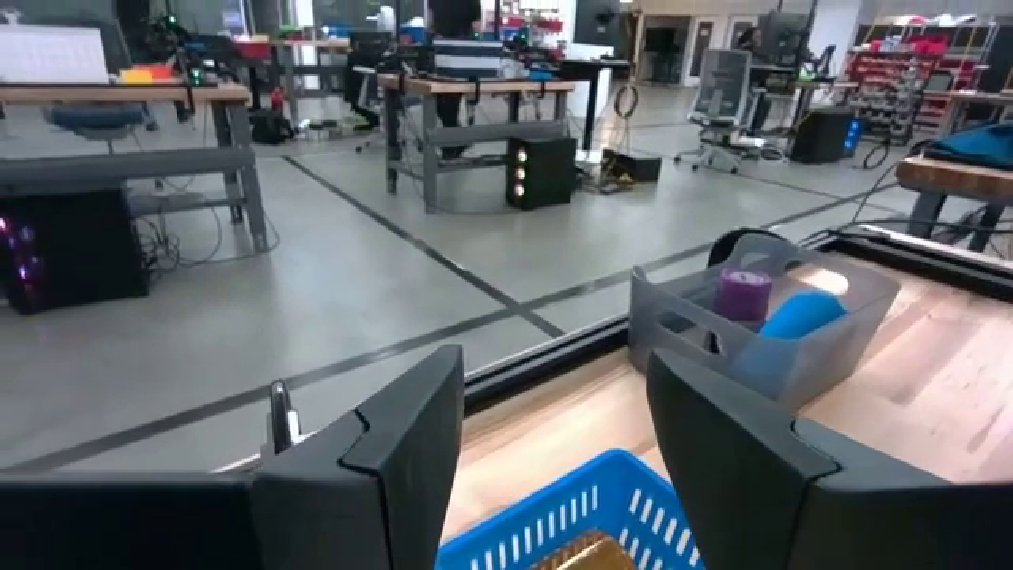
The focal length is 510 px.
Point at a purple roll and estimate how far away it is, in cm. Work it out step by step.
Pixel: (743, 293)
Opposite edges: (718, 290), (767, 301)
Size in pixels = √((767 - 718)² + (301 - 290)²) = 50 px
True size ≈ 4.3 cm
Depth = focal length · true size / size in pixels = 510 · 4.3 / 50 = 43.9 cm
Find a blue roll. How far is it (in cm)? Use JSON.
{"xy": [803, 311], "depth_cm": 37.5}
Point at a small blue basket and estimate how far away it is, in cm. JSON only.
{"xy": [573, 507], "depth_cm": 23.7}
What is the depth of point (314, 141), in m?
5.26
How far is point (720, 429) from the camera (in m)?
0.08
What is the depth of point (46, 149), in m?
2.94
